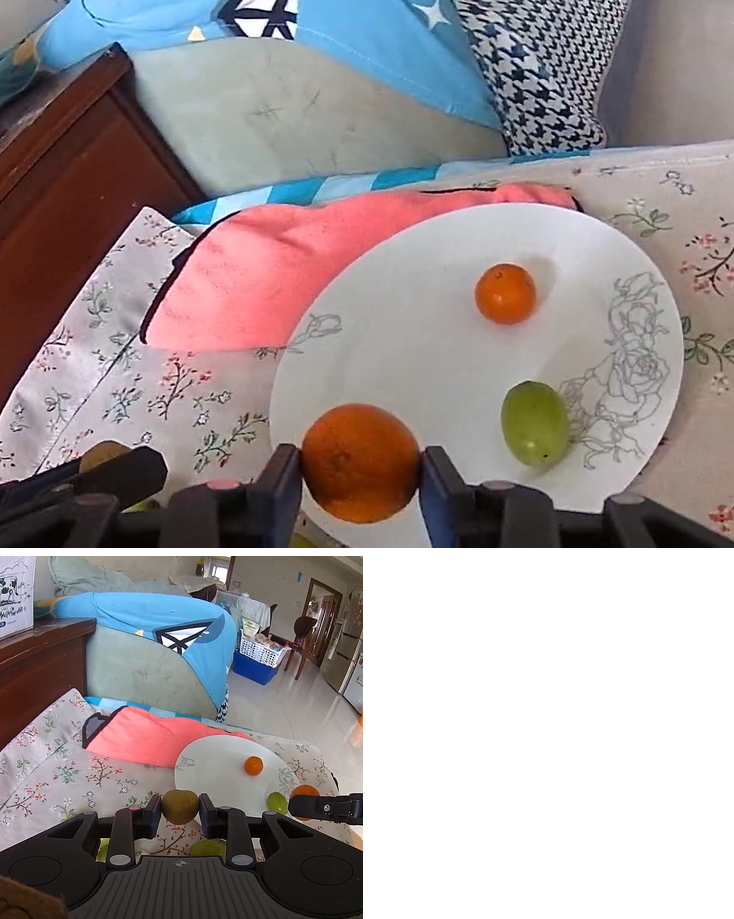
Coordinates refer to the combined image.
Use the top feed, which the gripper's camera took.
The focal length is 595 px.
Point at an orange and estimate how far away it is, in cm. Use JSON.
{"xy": [362, 462], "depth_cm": 13.3}
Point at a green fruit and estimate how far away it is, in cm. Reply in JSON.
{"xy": [535, 422], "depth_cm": 22.5}
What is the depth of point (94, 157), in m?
0.490
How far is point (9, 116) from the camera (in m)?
0.528
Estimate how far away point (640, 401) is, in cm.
22.5
